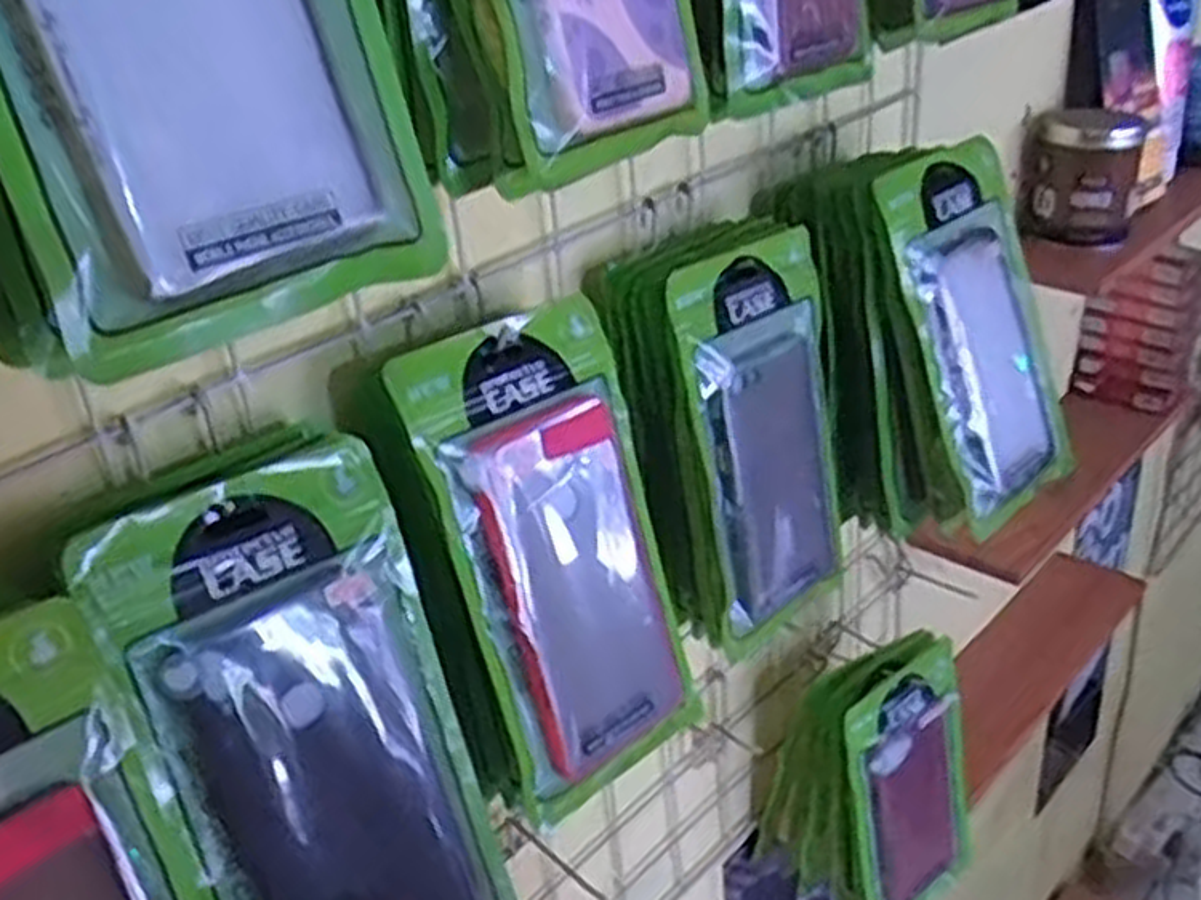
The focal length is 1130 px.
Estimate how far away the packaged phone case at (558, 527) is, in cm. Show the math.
Edge pixels: (469, 328), (608, 784)
True span: about 20.8 cm
Apparent span = sqrt((608 - 469)^2 + (784 - 328)^2) = 477 px
Depth = focal length * true span / apparent span = 1130 * 20.8 / 477 = 49.3 cm
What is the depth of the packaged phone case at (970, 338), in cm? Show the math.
Edge pixels: (926, 147), (1011, 518)
True span: about 21.7 cm
Apparent span = sqrt((1011 - 926)^2 + (518 - 147)^2) = 381 px
Depth = focal length * true span / apparent span = 1130 * 21.7 / 381 = 64.4 cm
